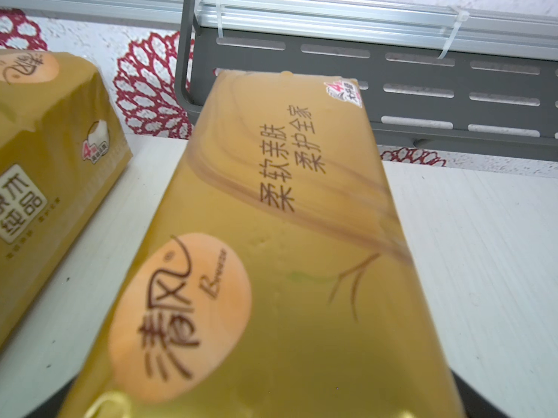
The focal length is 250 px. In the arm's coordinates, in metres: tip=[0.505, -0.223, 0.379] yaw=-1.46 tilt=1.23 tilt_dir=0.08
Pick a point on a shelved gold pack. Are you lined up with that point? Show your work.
Shelved gold pack: pixel (31, 154)
Where the gripper would land if lowered vertically: (267, 354)
Gap right in the picture ~ -0.111 m
Gap up in the picture ~ 0.062 m
Picture right, in the arm's axes = (cos(yaw), sin(yaw)) = (cos(-1.46), sin(-1.46)) = (0.111, -0.994)
Picture up, in the arm's axes = (-sin(yaw), cos(yaw)) = (0.994, 0.111)
Move = gap right * picture right + gap up * picture up = -0.111 * (0.111, -0.994) + 0.062 * (0.994, 0.111) = (0.049, 0.117) m
New position = tip + move = (0.505, -0.223) + (0.049, 0.117) = (0.554, -0.106) m
Length of the move = sqrt(0.049**2 + 0.117**2) = 0.127 m
Lined up (within 0.02 m)? 0.127 >= 0.02, so no
